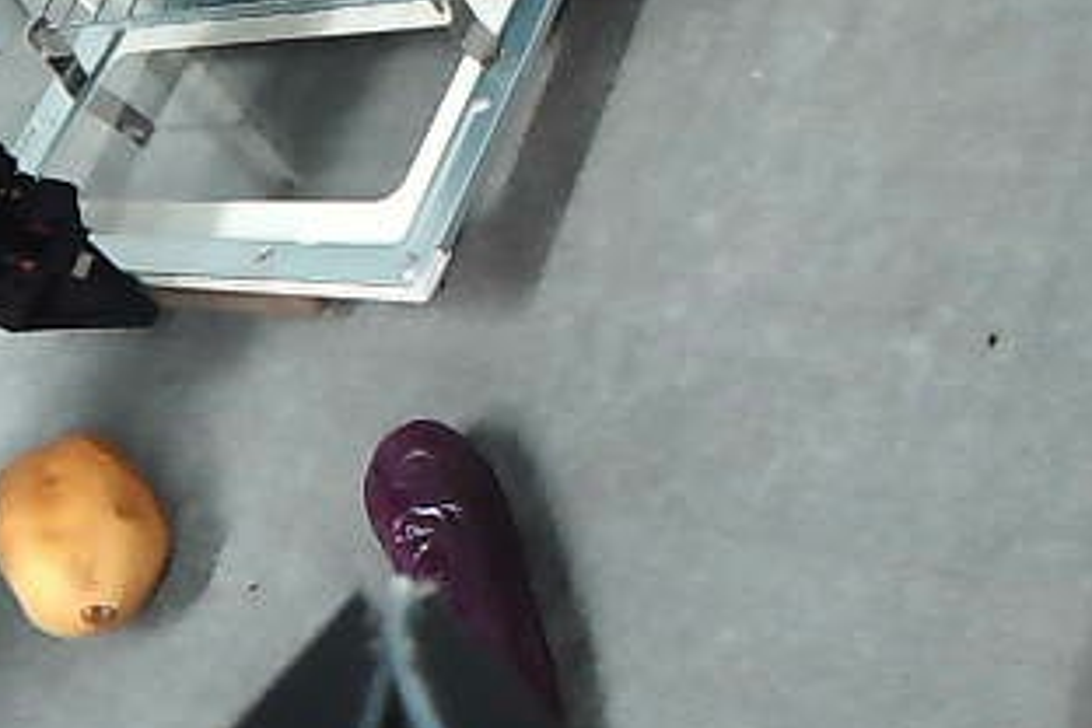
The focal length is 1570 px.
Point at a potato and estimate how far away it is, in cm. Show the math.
Location: (82, 530)
Endpoints: (0, 576), (156, 498)
Size in pixels = √((156 - 0)² + (576 - 498)²) = 174 px
Physical size ≈ 6.5 cm
Depth = focal length · physical size / size in pixels = 1570 · 6.5 / 174 = 58.6 cm
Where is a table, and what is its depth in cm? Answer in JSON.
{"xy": [908, 299], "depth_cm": 49.9}
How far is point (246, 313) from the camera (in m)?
0.675
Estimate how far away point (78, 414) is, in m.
0.702
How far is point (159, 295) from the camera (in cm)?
71.2
